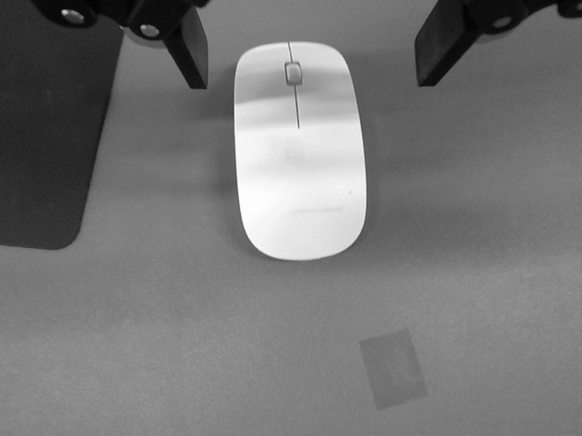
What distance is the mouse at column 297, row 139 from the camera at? ~6.3 inches.
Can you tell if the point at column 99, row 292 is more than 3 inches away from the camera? Yep.
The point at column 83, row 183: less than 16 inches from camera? Yep.
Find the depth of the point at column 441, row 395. ~6.1 inches.
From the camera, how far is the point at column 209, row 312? ~6.3 inches.
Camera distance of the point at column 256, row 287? ~6.4 inches.
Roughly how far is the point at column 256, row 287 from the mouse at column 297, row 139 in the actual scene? ~2.8 inches.
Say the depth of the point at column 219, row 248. ~6.6 inches.
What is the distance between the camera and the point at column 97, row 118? ~7.1 inches.
